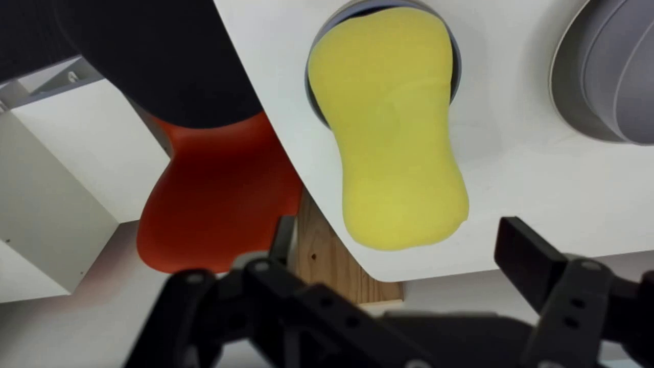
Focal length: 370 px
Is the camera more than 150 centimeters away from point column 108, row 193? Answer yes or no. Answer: no
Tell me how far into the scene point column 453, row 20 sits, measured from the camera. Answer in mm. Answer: I'd estimate 412 millimeters.
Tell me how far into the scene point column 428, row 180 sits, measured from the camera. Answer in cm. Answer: Depth: 34.8 centimeters.
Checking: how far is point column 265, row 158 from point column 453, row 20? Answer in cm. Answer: Estimated: 51.5 centimeters.
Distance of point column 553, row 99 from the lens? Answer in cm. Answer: Depth: 40.5 centimeters.
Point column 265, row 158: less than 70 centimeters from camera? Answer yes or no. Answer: no
